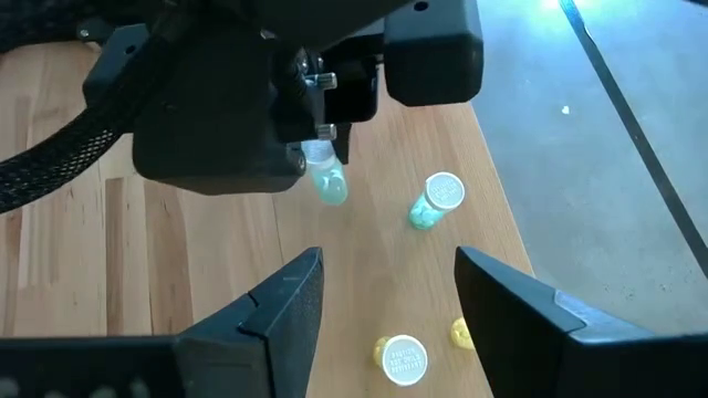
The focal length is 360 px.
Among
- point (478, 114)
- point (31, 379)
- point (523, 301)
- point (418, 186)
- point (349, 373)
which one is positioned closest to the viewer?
point (31, 379)

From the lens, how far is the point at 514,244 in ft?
0.988

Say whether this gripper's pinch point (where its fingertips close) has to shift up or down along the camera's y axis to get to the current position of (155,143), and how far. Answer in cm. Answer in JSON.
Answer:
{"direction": "up", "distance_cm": 3.6}

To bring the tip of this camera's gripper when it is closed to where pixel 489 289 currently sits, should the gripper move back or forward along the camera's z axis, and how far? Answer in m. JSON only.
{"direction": "back", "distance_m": 0.025}

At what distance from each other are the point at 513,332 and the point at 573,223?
154.3cm

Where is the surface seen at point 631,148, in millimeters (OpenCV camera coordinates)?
(1173, -219, 1541)

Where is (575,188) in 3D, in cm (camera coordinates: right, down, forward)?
(87.4, -4.3, 144.9)

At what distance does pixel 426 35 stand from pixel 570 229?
147.9cm

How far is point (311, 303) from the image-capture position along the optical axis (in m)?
0.086

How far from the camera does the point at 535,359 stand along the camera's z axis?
2.67 inches

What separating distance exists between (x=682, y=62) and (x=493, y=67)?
3.229 ft

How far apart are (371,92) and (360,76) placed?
0.036 feet

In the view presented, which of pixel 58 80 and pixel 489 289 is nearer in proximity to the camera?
pixel 489 289

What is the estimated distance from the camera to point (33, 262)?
0.391 m

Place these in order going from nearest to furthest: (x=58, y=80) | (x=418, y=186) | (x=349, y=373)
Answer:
(x=349, y=373)
(x=418, y=186)
(x=58, y=80)

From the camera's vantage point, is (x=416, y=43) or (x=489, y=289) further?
(x=416, y=43)

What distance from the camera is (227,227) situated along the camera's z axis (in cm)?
42.6

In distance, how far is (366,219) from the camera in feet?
0.967

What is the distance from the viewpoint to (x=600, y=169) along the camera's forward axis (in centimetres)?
149.1

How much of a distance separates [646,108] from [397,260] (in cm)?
191.0

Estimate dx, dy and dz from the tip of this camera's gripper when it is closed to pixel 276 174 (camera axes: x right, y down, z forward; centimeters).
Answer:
(-3.8, -2.7, 0.9)

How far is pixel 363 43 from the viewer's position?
0.140 m

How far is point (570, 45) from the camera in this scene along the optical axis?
1.714 m

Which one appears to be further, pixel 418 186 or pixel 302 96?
pixel 418 186

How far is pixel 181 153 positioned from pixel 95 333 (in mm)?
378

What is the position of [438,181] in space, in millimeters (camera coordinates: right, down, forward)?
(52, -12, 242)

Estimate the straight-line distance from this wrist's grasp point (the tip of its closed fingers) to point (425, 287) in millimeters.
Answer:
185
